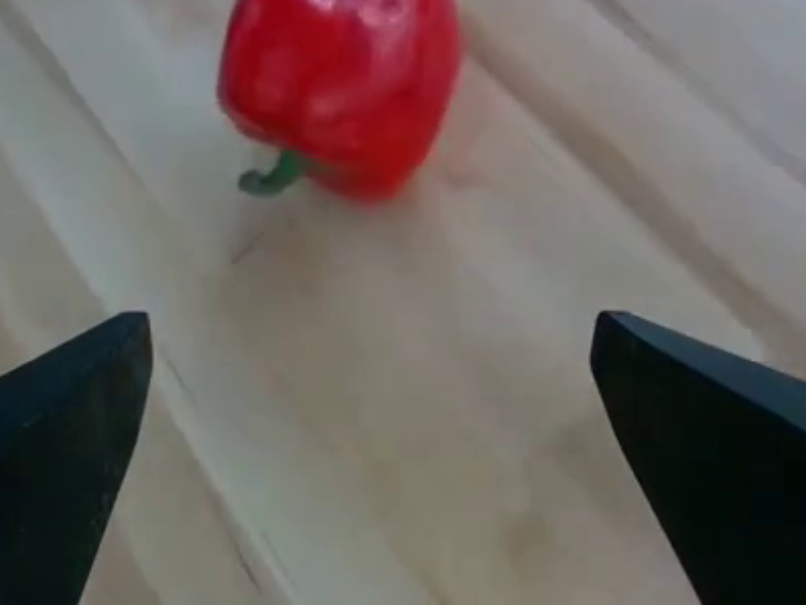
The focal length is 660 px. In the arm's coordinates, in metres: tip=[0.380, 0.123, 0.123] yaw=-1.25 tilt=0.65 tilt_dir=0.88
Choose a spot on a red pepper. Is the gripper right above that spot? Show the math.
Red pepper: pixel (340, 59)
Where the gripper would land: (495, 355)
Offset right in the picture ≈ -0.031 m
Offset up in the picture ≈ 0.082 m
Picture right, in the arm's axes = (cos(yaw), sin(yaw)) = (cos(-1.25), sin(-1.25)) = (0.315, -0.949)
Picture up, in the arm's axes = (-sin(yaw), cos(yaw)) = (0.949, 0.315)
Move = offset right × picture right + offset up × picture up = -0.031 × (0.315, -0.949) + 0.082 × (0.949, 0.315) = (0.068, 0.055) m
Goal = tip + move = (0.380, 0.123) + (0.068, 0.055) = (0.448, 0.178) m
Length of the move = √(0.068² + 0.055²) = 0.087 m
Lined up (within 0.02 m)? 0.087 ≥ 0.02, so no
